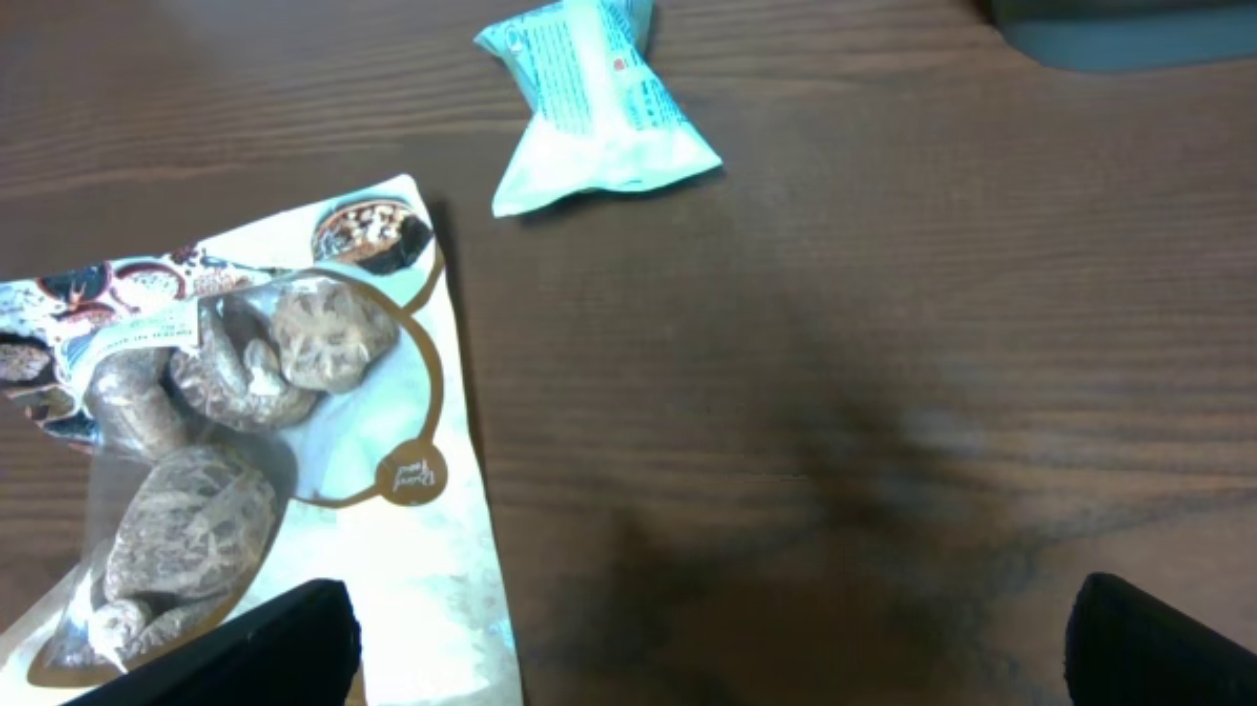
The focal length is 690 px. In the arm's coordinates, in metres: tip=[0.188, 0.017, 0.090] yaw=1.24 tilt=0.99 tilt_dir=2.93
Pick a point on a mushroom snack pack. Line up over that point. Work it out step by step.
Mushroom snack pack: at (236, 360)
Where the gripper would land: (740, 693)
Offset right in the picture ≈ -0.159 m
Offset up in the picture ≈ 0.097 m
Picture right, in the arm's axes = (cos(yaw), sin(yaw)) = (cos(1.24), sin(1.24)) = (0.325, 0.946)
Picture up, in the arm's axes = (-sin(yaw), cos(yaw)) = (-0.946, 0.325)
Move = offset right × picture right + offset up × picture up = -0.159 × (0.325, 0.946) + 0.097 × (-0.946, 0.325) = (-0.143, -0.119) m
Target = tip + move = (0.188, 0.017) + (-0.143, -0.119) = (0.045, -0.102) m
Length of the move = √((-0.143)² + (-0.119)²) = 0.186 m
Lined up already (within 0.02 m)? 0.186 ≥ 0.02, so no
